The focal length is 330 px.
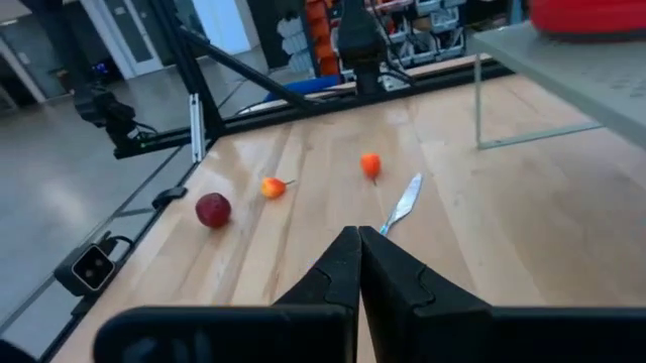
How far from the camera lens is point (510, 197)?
0.361 metres

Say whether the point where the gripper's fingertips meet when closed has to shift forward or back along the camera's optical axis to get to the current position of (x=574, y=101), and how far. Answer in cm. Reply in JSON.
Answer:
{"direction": "forward", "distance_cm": 10.1}

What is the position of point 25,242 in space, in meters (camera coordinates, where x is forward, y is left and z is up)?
(2.294, 2.134, -0.425)

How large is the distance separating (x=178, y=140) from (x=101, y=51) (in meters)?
5.312

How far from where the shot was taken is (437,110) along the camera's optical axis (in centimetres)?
59.2

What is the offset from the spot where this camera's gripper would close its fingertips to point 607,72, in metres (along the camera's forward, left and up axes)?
(0.113, -0.184, 0.095)

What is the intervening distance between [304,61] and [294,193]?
8.348 ft

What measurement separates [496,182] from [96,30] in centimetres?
588.2

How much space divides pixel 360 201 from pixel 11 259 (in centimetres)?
278.4

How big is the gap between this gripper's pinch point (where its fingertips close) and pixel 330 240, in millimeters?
271

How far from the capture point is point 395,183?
0.437 m

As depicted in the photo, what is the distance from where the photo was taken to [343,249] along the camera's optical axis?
0.084m

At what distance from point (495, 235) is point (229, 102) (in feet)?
13.164

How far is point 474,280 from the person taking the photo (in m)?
0.286

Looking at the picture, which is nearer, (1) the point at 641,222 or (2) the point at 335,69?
(1) the point at 641,222

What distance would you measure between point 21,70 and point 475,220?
20.748 ft

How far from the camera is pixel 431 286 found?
0.064 metres

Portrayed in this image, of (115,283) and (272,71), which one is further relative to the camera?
(272,71)

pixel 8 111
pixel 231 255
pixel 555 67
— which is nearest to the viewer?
pixel 555 67

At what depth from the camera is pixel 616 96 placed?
7.53 inches

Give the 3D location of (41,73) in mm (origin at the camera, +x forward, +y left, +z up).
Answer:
(4663, 4104, 1596)

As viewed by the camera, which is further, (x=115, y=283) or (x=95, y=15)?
(x=95, y=15)

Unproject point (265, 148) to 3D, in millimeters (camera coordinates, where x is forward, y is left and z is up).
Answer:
(640, 116, 67)

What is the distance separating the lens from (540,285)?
0.267 metres

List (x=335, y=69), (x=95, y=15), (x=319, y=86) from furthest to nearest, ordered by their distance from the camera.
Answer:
(x=95, y=15) > (x=335, y=69) > (x=319, y=86)

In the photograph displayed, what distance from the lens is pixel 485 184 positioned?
1.284 feet

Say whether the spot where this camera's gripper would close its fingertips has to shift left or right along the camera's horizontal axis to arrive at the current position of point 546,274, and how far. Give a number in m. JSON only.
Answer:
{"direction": "right", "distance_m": 0.178}
